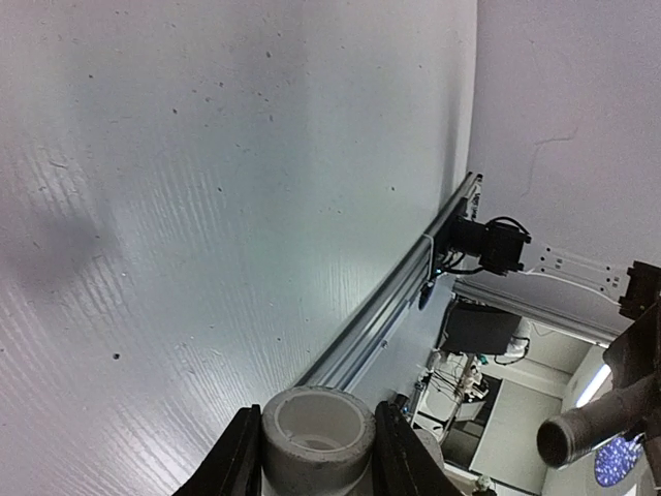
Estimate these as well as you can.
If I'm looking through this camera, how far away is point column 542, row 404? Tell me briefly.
Point column 542, row 404 lies at roughly 182.0 inches from the camera.
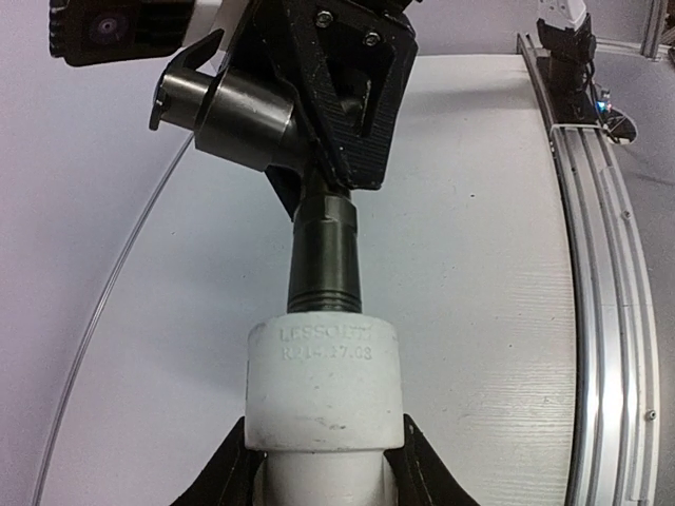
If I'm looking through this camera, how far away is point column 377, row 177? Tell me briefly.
Point column 377, row 177 lies at roughly 4.2 inches from the camera.
